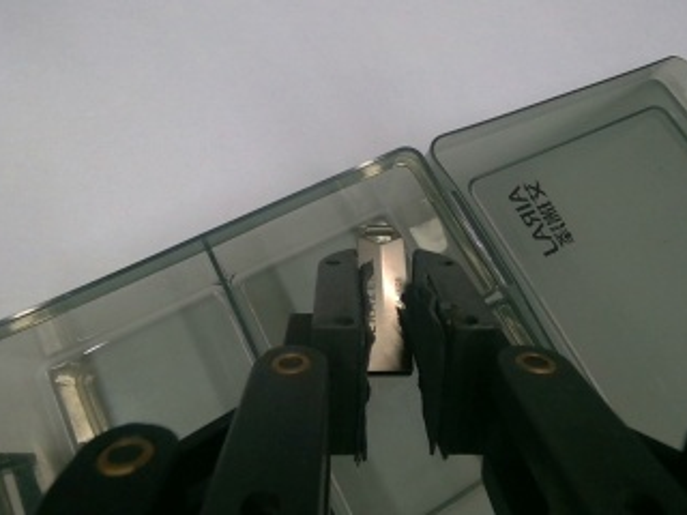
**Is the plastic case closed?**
No, it's open.

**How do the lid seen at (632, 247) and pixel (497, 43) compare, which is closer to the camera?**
the lid seen at (632, 247)

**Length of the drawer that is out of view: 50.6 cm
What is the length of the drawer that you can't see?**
50.6 cm

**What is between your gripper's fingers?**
A small shiny metallic object.

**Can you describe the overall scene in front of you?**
A clear, grey-tinted plastic case with compartments lies open on a plain pale surface, its lid to the right bearing dark printed lettering. Black gripper fingers reach in from the bottom of the view, with a small shiny metallic object between their tips.

